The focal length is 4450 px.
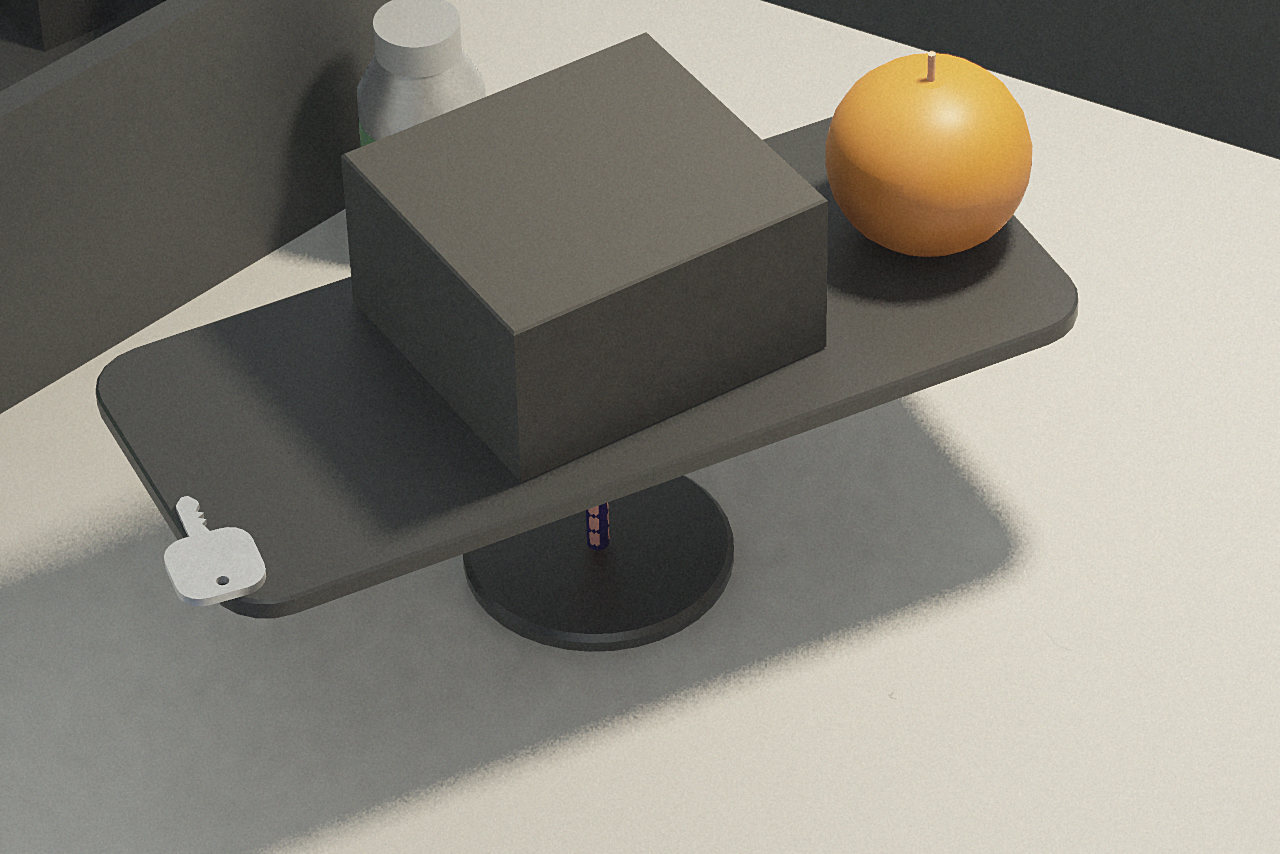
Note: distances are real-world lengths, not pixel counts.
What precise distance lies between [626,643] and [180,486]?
0.541 ft

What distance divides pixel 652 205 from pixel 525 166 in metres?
0.04

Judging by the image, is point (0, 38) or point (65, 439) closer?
point (65, 439)

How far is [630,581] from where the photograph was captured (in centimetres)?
145.4

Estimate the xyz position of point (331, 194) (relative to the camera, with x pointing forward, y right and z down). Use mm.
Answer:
(1601, -111, -84)

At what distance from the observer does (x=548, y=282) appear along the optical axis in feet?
4.38

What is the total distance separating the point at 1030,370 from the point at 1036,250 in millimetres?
111

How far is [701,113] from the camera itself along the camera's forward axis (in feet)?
4.57

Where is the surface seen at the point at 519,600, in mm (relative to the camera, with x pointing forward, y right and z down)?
(1448, -39, 56)

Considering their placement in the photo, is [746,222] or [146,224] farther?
[146,224]

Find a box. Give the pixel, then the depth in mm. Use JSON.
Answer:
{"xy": [586, 253], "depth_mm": 1343}

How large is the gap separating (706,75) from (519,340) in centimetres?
36.6

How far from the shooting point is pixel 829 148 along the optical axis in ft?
4.65

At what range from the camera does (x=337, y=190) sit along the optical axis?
160.3 centimetres

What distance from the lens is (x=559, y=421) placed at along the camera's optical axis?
1350 mm

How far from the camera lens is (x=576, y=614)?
4.733 feet

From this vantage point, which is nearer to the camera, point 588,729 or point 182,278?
point 588,729

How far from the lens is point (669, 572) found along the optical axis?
1.46m
